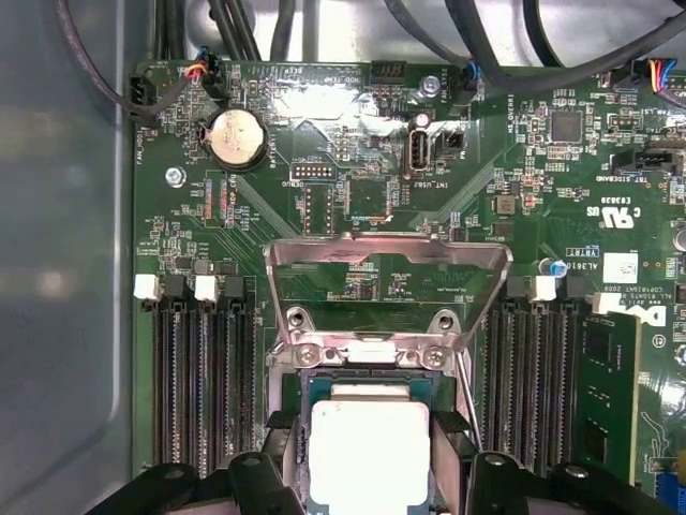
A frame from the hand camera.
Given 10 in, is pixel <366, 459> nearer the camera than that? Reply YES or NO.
YES.
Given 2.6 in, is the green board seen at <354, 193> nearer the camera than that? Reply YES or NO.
NO.
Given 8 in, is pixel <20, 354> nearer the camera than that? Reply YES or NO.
YES.
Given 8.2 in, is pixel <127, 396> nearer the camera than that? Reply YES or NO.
YES.
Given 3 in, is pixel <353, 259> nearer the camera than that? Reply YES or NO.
NO.
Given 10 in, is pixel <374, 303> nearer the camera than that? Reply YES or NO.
YES.
